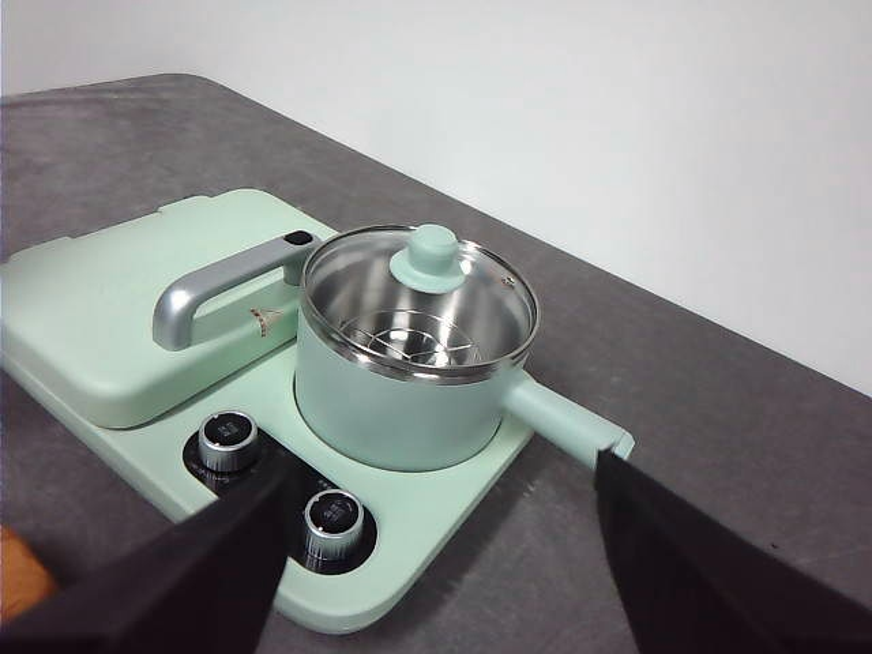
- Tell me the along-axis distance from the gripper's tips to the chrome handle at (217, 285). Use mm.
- 277 mm
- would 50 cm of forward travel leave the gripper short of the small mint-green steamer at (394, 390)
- nope
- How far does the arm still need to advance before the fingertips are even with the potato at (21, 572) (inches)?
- 5.5 in
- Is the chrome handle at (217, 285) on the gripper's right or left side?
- left
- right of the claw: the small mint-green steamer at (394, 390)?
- nope
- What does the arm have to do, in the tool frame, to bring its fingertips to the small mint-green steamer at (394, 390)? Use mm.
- left by 31 mm / down by 91 mm / forward by 211 mm
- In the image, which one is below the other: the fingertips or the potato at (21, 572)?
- the potato at (21, 572)
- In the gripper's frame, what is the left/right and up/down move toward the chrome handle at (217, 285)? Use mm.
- left by 149 mm / down by 48 mm
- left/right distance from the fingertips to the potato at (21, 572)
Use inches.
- left by 8.5 in
